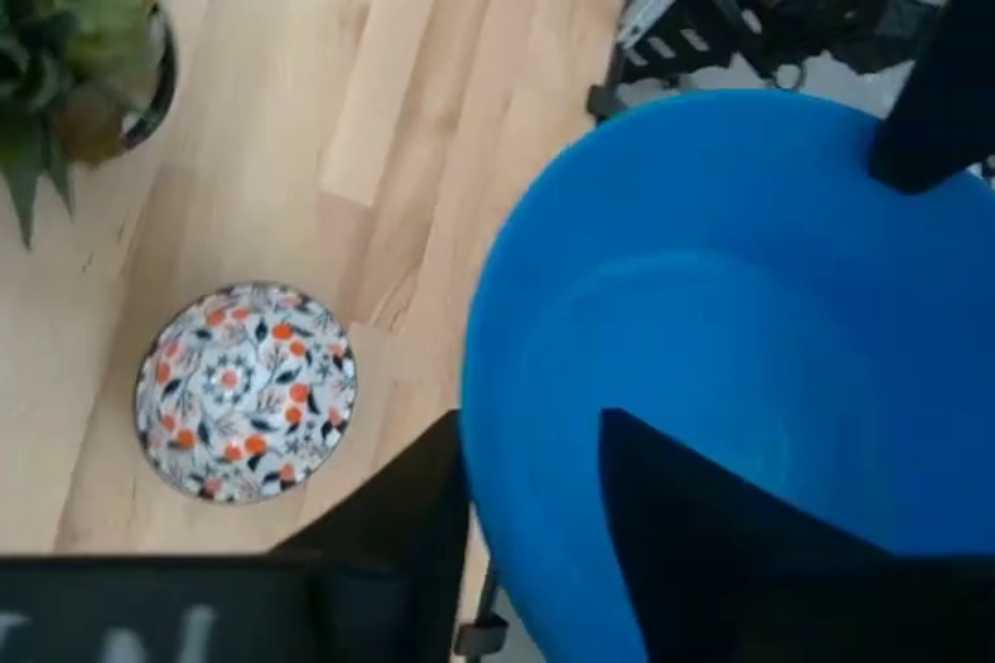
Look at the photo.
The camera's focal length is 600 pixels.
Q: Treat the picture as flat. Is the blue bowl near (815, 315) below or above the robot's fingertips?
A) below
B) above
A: B)
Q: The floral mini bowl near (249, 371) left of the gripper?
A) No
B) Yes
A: B)
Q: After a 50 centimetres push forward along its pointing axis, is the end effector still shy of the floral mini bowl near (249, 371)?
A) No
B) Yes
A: A)
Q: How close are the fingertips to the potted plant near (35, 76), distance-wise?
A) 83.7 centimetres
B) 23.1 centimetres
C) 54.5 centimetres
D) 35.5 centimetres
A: B)
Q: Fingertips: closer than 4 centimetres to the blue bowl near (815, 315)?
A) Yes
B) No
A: B)
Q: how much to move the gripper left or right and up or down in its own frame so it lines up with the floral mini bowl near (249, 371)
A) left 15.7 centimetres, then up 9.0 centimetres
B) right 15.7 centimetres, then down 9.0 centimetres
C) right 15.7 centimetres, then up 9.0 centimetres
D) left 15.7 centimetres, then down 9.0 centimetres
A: D)
